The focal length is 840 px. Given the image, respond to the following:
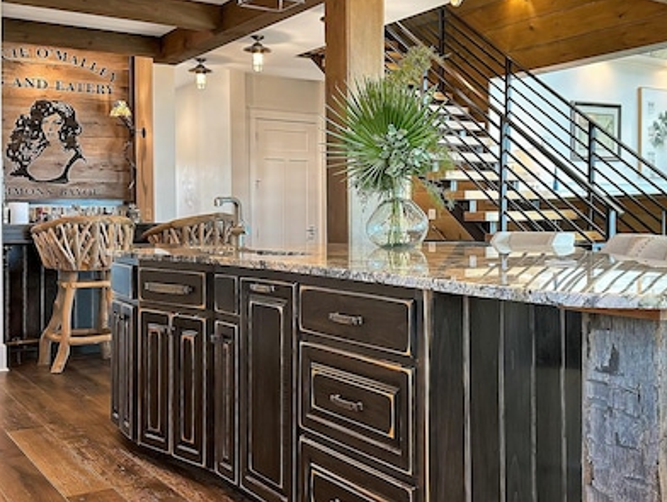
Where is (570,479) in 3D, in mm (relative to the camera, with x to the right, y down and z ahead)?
(610, 586, 2092)

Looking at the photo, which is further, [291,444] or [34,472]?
[34,472]

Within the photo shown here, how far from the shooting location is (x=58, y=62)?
26.6ft

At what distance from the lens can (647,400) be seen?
153cm

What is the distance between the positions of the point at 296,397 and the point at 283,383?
0.29ft

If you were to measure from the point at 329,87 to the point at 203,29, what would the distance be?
2.15 meters

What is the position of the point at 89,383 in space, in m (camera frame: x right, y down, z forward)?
(-1.48, 0.81, 5.20)

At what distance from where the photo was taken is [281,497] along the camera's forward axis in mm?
2503

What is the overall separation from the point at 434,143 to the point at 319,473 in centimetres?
135

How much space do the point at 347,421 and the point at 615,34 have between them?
5937mm

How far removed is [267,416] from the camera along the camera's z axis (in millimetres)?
2578

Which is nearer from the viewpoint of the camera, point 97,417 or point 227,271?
point 227,271

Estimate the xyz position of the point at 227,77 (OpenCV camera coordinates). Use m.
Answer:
(-1.19, -1.95, 9.76)

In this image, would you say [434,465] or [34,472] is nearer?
[434,465]

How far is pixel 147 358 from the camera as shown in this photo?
340 centimetres

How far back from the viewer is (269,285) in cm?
258

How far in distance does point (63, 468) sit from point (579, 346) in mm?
2175

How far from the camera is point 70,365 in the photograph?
5.94 m

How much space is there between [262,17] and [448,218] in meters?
2.17

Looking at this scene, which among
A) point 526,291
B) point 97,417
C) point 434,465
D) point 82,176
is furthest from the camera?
point 82,176

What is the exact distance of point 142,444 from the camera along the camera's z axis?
135 inches

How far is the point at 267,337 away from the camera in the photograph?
8.49 ft

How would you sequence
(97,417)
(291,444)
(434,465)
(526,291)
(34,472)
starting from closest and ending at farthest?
(526,291) < (434,465) < (291,444) < (34,472) < (97,417)
